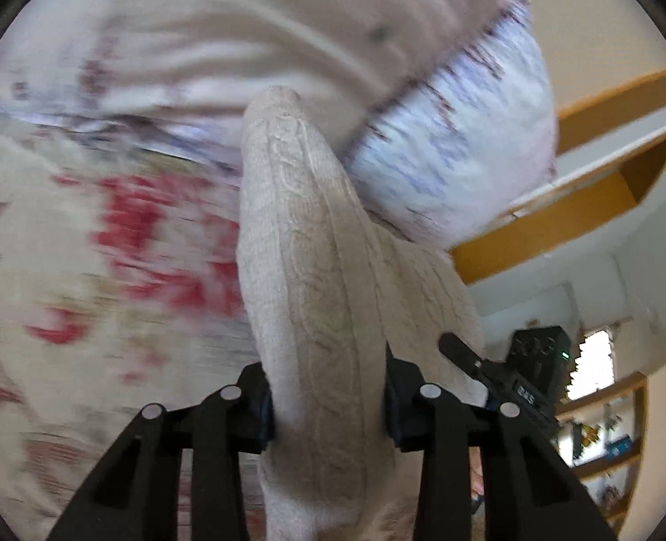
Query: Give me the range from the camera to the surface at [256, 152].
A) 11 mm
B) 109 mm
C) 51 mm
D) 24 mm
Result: B) 109 mm
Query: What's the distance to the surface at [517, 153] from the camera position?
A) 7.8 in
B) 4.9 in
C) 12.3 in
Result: C) 12.3 in
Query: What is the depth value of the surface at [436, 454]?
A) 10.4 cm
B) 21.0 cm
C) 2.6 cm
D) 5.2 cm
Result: D) 5.2 cm
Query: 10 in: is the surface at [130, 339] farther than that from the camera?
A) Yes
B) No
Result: B) No
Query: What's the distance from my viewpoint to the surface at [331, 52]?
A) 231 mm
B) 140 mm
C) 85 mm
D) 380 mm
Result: B) 140 mm
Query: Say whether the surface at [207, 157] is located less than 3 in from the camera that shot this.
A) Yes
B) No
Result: B) No
